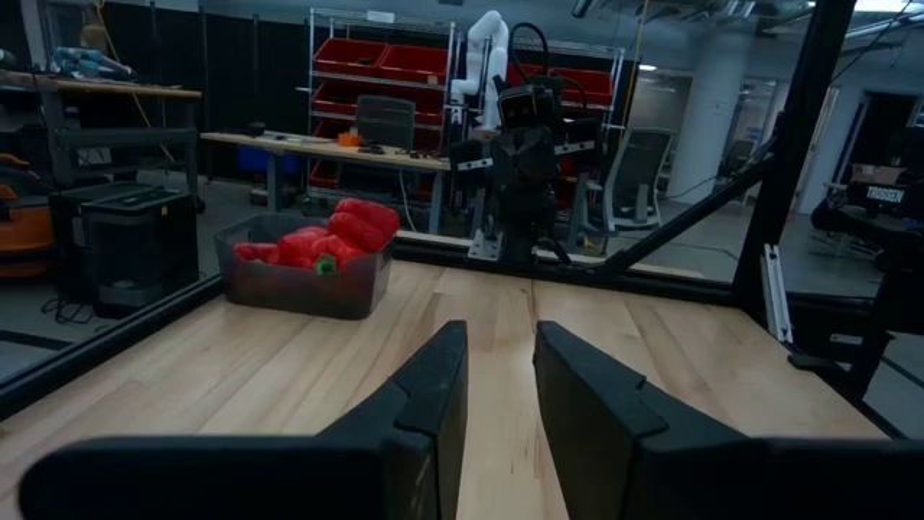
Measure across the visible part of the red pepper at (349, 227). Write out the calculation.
Real span ≈ 7.3 cm
Edges: (330, 217), (383, 244)
Span in the image = √((383 − 330)² + (244 − 217)²) = 59 px
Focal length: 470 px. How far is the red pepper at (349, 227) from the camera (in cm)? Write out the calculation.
Distance from the camera = focal length × real span / span in the image = 470 × 7.3 / 59 = 58.2 cm
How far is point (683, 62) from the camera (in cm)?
438.8
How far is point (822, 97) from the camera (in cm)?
62.3
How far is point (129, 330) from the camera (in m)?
0.442
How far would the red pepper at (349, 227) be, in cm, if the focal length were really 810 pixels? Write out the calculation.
Distance from the camera = focal length × real span / span in the image = 810 × 7.3 / 59 = 100.2 cm
